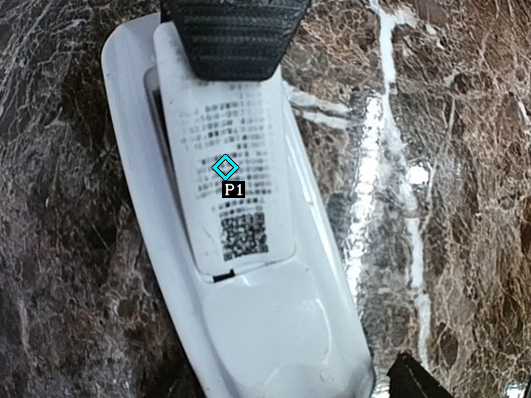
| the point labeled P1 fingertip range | 6 centimetres |
